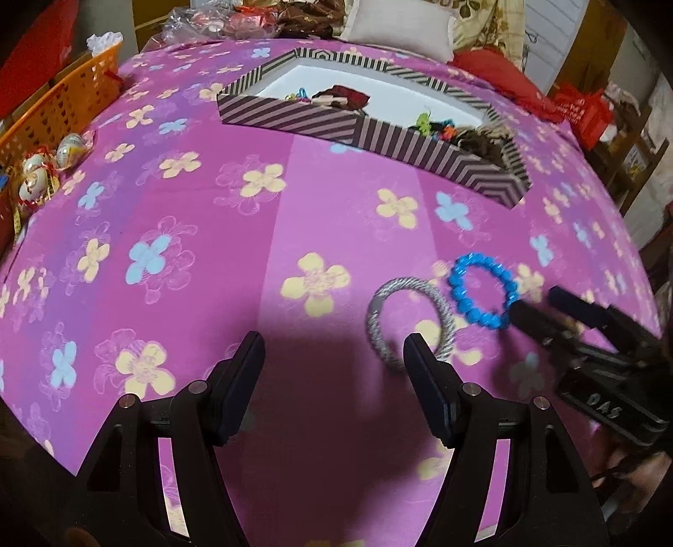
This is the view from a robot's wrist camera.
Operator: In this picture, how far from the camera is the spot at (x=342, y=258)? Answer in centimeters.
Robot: 16.6 centimeters
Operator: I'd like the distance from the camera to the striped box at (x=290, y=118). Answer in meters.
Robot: 0.209 meters
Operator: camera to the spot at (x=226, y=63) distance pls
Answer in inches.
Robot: 13.3 inches
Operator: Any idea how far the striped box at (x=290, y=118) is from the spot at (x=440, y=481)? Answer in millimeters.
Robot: 303 millimeters
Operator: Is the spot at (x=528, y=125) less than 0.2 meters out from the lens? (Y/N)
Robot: N
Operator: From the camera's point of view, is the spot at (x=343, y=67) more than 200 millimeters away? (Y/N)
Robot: Y
